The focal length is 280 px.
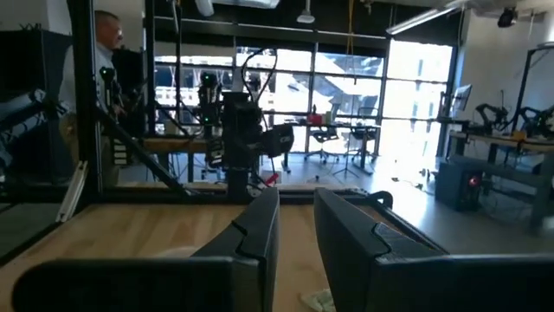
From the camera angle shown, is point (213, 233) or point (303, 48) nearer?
point (213, 233)

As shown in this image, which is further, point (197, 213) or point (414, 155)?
point (414, 155)

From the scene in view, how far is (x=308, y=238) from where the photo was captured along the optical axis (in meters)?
0.575

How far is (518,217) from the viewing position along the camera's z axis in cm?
308.0

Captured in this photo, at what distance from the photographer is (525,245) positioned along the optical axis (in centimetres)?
242.7

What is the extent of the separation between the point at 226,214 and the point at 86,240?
11.04 inches

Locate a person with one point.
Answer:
[108, 35]

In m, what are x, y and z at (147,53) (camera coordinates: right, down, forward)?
(-1.047, -0.833, 2.311)

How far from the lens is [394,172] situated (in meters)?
4.516

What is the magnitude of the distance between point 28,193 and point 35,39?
100.60 inches

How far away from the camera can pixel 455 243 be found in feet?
7.855

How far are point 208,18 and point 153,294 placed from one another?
507.1 cm

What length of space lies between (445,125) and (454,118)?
65.5cm

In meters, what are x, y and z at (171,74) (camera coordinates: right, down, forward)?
(-1.460, -1.140, 3.990)

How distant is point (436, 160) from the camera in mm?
4514

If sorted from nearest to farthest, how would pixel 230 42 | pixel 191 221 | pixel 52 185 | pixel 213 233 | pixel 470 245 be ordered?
pixel 213 233
pixel 191 221
pixel 52 185
pixel 470 245
pixel 230 42

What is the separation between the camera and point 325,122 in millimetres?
4753

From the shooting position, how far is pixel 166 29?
402.2cm
